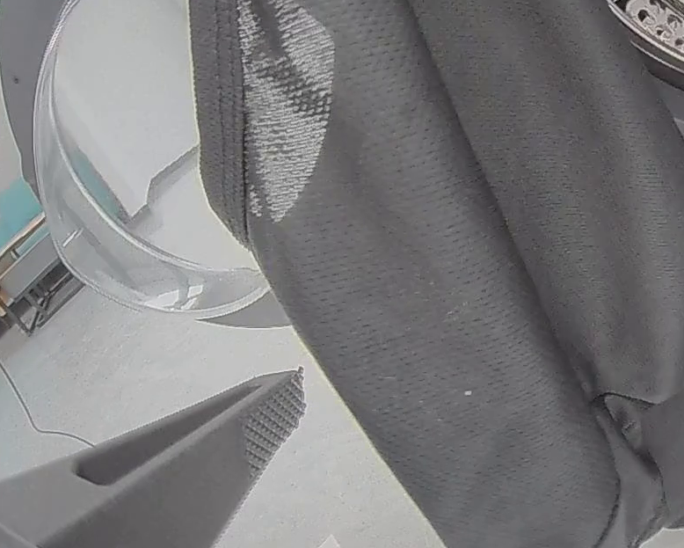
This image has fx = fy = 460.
[request] does the spot at pixel (177, 188) sit closer to the lens than the spot at pixel (391, 537) does
[reply] yes
[request] which is deeper the spot at pixel (170, 257) or the spot at pixel (313, 540)
Use a full sentence.
[reply] Comparing how far the spot at pixel (170, 257) and the spot at pixel (313, 540) are from the camera, the farther is the spot at pixel (313, 540).
[request] From the camera, how far is the spot at pixel (270, 527)? Use a full sentence.
[reply] The camera is separated from the spot at pixel (270, 527) by 0.666 metres.
